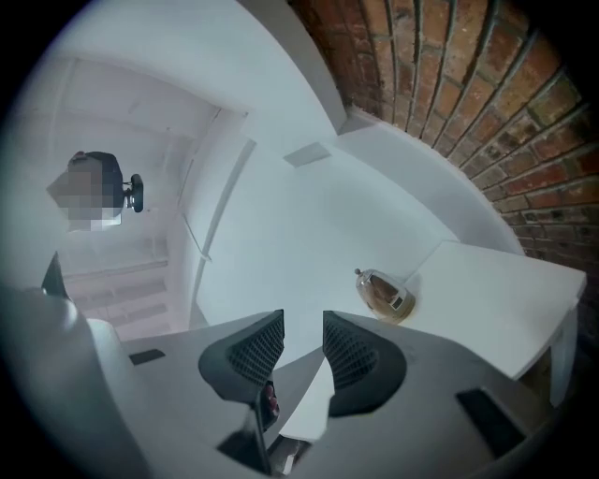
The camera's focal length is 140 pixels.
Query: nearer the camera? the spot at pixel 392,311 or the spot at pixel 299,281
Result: spot at pixel 392,311
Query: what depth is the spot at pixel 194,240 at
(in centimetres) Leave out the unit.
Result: 130.2
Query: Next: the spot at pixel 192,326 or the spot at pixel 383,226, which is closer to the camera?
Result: spot at pixel 383,226
